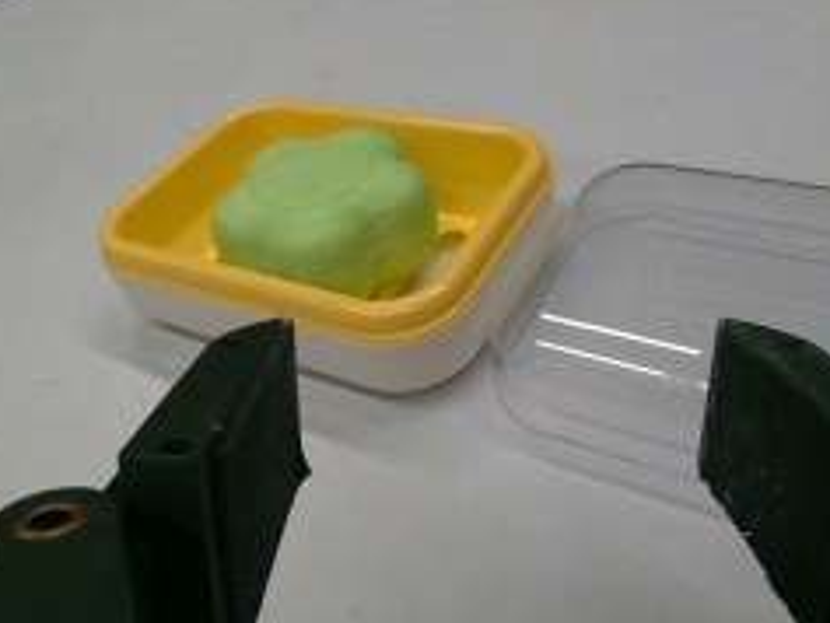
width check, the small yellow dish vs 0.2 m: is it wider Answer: no
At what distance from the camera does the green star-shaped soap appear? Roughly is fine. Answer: about 0.21 m
